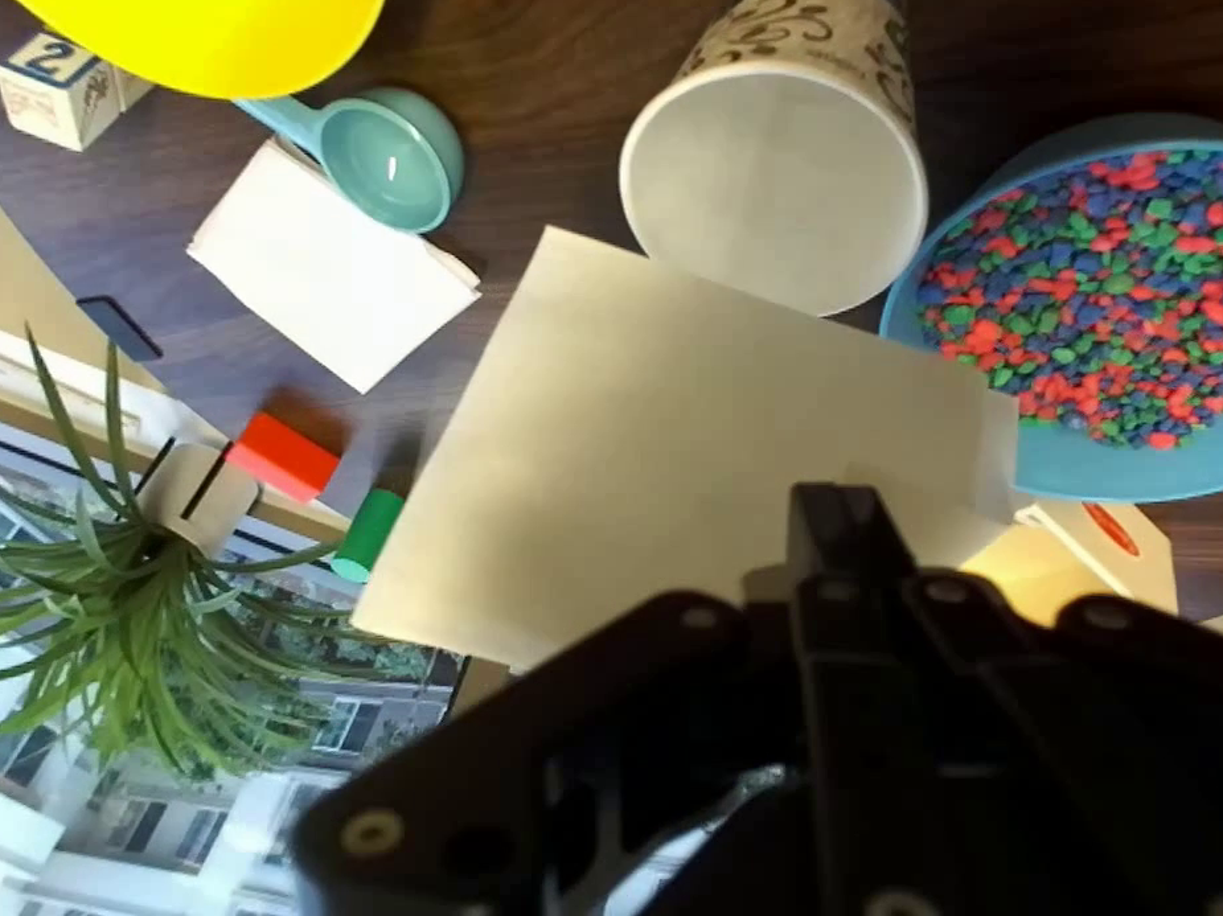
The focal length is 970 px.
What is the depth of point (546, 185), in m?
0.434
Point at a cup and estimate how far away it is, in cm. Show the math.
Position in the image: (774, 187)
Edge pixels: (627, 140), (915, 140)
Apparent size = 915 - 627 = 288 px
Real size ≈ 7.8 cm
Depth = focal length * real size / apparent size = 970 * 7.8 / 288 = 26.3 cm
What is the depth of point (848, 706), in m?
0.095
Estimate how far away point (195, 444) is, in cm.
103.8
